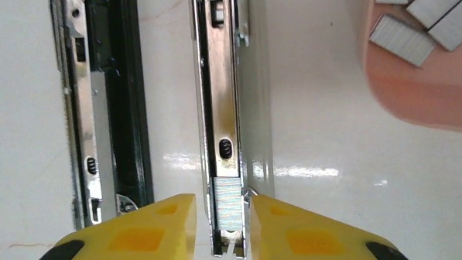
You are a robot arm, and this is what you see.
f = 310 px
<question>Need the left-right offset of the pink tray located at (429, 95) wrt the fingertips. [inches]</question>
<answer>3.4 inches to the right</answer>
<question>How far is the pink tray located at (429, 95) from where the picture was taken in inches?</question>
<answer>about 5.0 inches</answer>
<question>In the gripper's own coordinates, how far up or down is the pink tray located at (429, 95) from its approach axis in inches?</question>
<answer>0.7 inches up</answer>
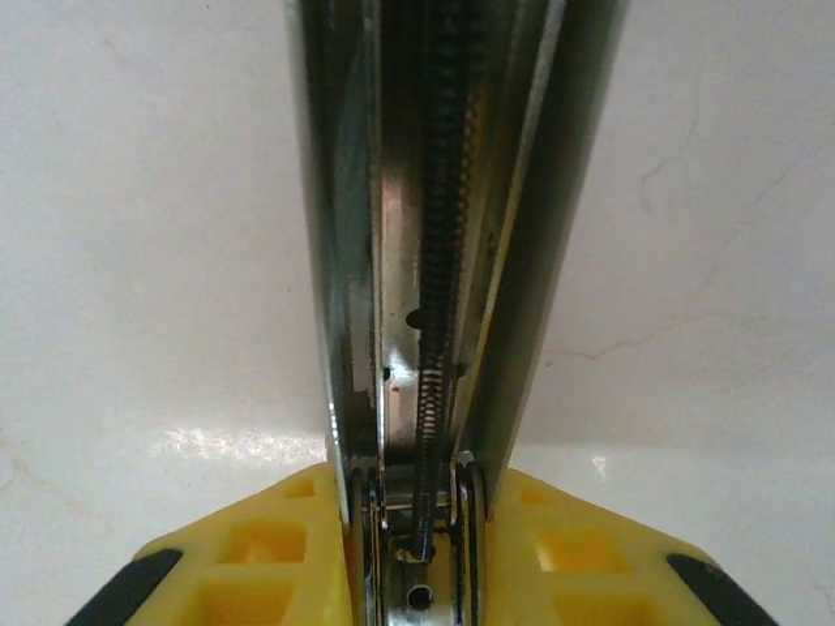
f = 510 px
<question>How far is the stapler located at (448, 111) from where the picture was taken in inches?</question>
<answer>about 2.0 inches</answer>
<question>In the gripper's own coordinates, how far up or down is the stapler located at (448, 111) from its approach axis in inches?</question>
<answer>2.6 inches up</answer>
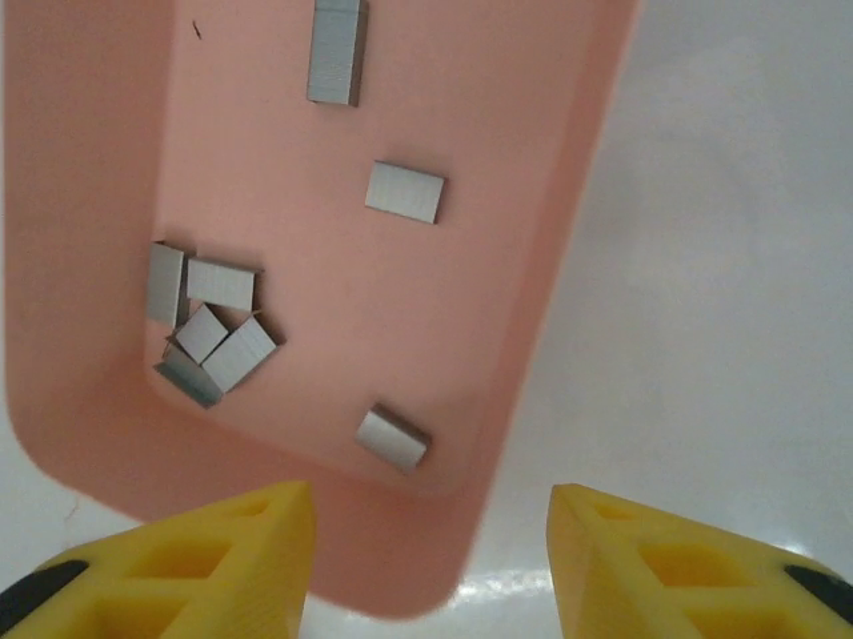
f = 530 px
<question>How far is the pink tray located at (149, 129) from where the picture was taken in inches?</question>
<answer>about 6.1 inches</answer>
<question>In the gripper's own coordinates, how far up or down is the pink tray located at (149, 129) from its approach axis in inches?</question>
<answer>2.1 inches up</answer>
